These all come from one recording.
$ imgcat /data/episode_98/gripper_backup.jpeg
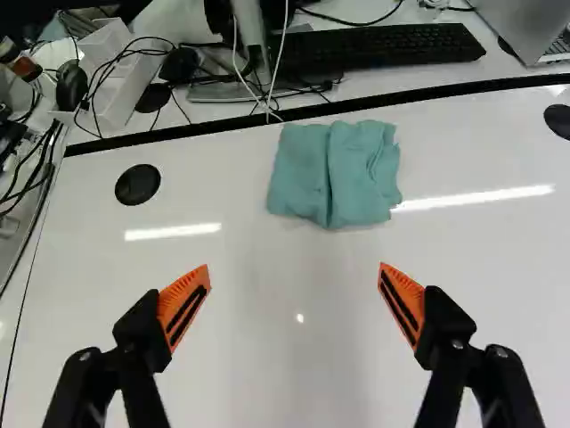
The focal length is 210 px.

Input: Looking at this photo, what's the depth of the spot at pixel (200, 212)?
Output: 37.4 centimeters.
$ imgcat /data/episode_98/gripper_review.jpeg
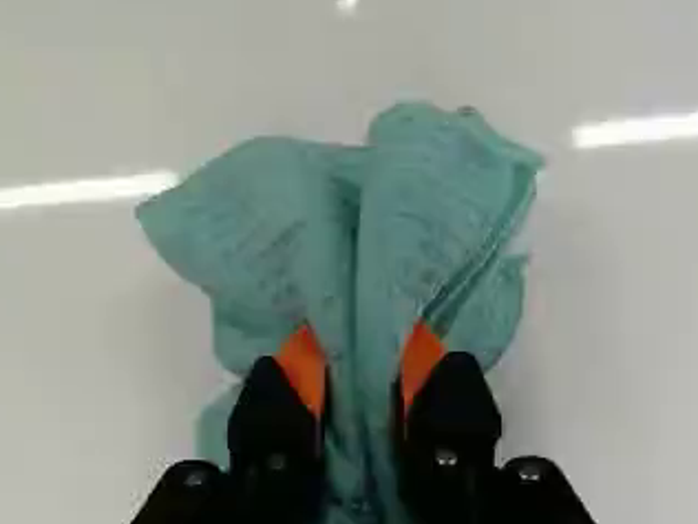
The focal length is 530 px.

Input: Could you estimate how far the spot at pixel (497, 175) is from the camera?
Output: 16.0 centimeters.
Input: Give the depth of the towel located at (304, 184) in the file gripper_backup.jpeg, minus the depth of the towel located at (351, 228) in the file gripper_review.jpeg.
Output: 19.6 centimeters.
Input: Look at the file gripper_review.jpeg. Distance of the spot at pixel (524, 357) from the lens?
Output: 25.2 centimeters.
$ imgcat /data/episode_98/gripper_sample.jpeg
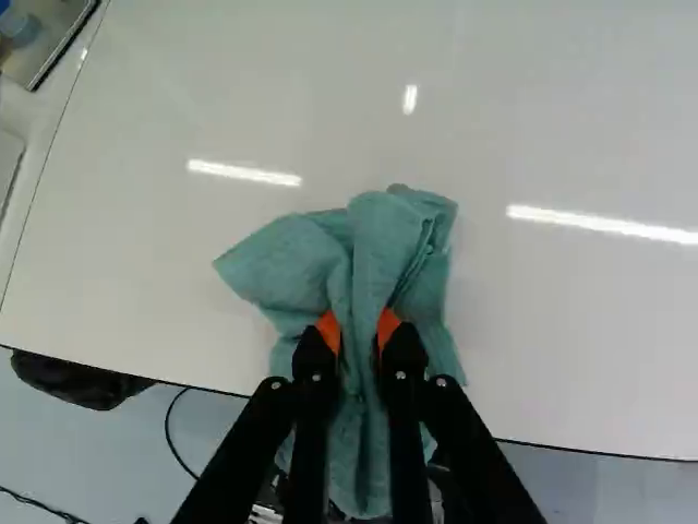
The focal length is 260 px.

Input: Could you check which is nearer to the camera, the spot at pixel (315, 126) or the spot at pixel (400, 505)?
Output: The spot at pixel (400, 505).
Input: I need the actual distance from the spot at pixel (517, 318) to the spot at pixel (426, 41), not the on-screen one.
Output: 23.9 centimeters.
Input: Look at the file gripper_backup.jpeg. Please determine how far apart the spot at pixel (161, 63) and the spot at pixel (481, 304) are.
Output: 77.7 centimeters.
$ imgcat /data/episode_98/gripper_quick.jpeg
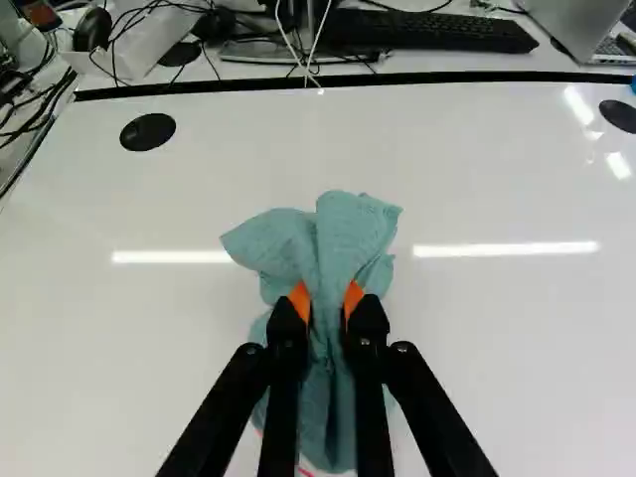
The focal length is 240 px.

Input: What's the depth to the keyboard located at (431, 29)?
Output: 44.9 centimeters.
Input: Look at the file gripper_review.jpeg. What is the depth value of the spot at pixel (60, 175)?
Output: 30.1 centimeters.
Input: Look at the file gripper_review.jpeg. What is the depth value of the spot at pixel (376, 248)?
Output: 14.7 centimeters.
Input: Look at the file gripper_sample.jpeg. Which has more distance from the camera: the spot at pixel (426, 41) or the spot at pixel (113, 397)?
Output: The spot at pixel (113, 397).
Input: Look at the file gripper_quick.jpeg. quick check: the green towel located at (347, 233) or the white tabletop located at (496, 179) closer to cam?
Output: The green towel.
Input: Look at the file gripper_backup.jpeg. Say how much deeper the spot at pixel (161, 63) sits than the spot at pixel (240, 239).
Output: 14.0 centimeters.
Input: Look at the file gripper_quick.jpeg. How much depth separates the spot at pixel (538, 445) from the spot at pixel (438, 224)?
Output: 10.5 centimeters.
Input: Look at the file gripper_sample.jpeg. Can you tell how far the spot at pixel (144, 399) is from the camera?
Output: 99.0 centimeters.
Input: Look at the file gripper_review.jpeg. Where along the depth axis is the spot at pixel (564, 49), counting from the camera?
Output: 29.1 centimeters.
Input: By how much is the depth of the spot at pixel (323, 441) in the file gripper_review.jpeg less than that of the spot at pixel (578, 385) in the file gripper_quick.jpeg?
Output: 9.4 centimeters.
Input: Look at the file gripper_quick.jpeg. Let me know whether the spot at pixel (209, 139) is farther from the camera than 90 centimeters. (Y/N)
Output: N.
